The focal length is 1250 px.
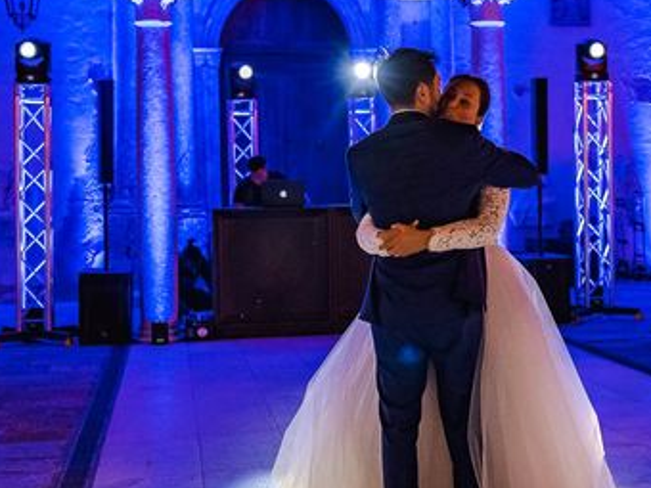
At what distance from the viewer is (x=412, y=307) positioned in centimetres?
379

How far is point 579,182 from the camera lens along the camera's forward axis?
11.0m

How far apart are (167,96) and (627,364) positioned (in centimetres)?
423

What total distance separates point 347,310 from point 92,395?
3.17 meters

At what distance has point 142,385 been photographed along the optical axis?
314 inches

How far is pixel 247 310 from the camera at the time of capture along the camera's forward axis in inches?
406

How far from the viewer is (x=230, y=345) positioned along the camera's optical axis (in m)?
9.85

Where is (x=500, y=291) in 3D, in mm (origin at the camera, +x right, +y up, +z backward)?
(557, -152, -3966)

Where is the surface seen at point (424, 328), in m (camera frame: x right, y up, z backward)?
(0.30, -0.25, -3.78)

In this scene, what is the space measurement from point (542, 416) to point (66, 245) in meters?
10.1

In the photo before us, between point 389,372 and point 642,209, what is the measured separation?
439 inches

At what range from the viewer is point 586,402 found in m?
4.04

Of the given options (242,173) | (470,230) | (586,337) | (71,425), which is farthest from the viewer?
(242,173)

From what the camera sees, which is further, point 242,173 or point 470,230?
point 242,173

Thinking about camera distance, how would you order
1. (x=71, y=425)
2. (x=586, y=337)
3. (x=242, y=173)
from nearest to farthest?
1. (x=71, y=425)
2. (x=586, y=337)
3. (x=242, y=173)

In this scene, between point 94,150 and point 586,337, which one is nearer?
point 586,337

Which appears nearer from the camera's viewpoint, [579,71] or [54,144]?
[579,71]

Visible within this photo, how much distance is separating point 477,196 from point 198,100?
10.1 metres

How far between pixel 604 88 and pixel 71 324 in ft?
17.0

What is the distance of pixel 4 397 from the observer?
25.0 ft

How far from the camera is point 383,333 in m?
3.86

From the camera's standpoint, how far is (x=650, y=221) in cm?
1444

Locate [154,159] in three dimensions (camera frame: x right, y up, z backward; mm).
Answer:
(-1366, 674, -10077)
